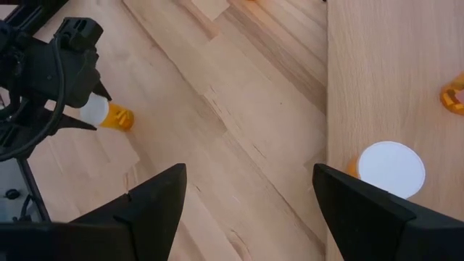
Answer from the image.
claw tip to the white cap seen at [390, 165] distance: 13 centimetres
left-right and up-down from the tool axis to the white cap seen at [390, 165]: right 11 centimetres, down 3 centimetres
